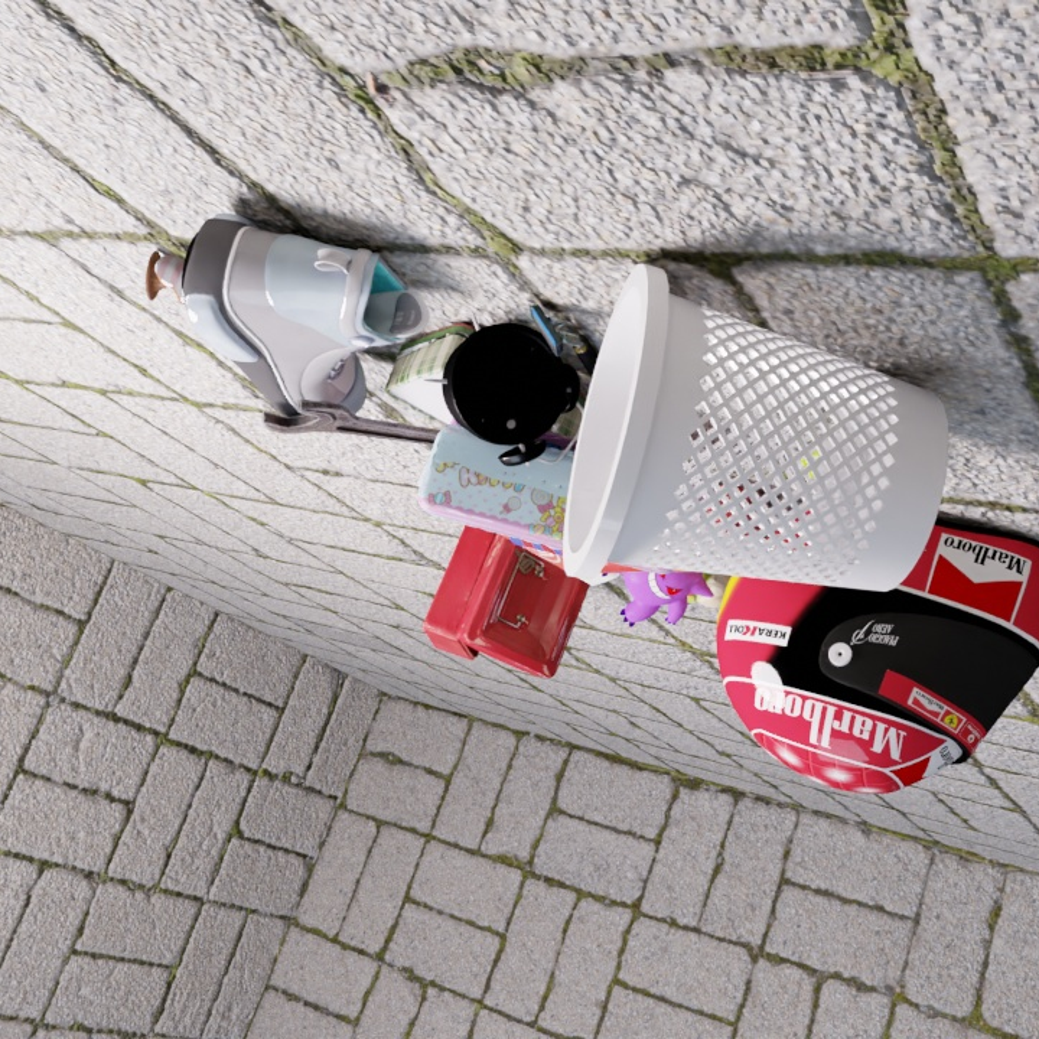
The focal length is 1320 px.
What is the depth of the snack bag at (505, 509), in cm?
136.8
